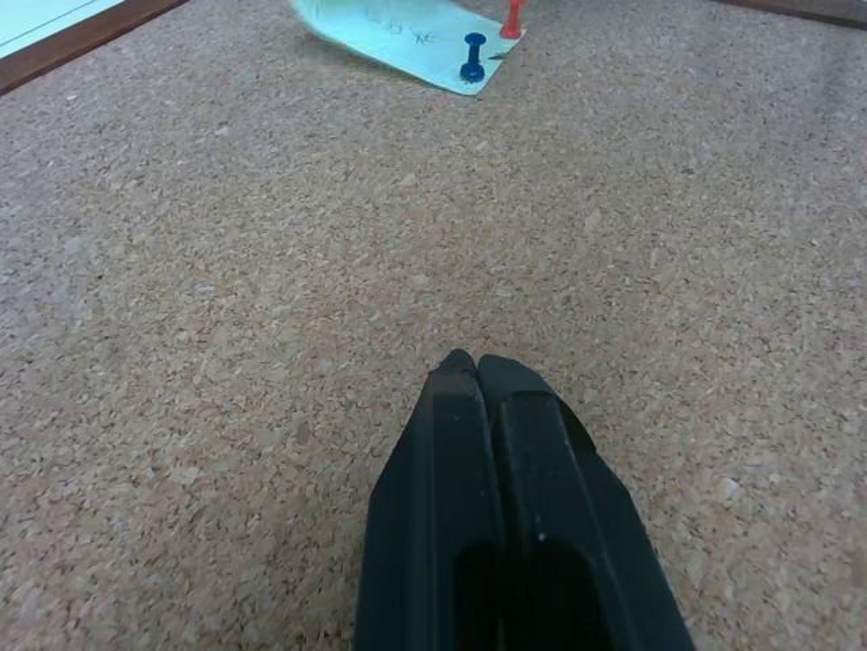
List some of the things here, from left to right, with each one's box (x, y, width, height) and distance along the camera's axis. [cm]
- light blue paper note: [290, 0, 229, 95]; 18.7 cm
- blue push pin: [461, 33, 25, 50]; 17.0 cm
- red push pin: [500, 0, 26, 39]; 18.7 cm

